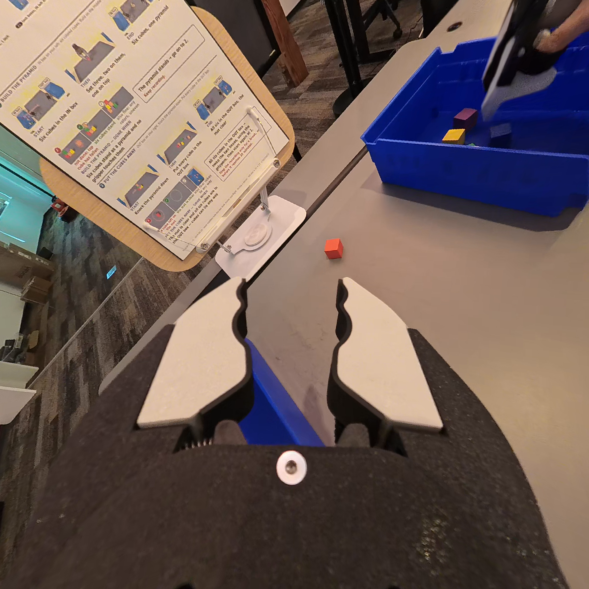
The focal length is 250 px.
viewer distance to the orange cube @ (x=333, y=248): 432 mm.
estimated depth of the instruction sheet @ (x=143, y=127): 356 mm.
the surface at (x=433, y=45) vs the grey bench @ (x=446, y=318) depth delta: 285 mm.
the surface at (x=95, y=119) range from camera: 335 mm.
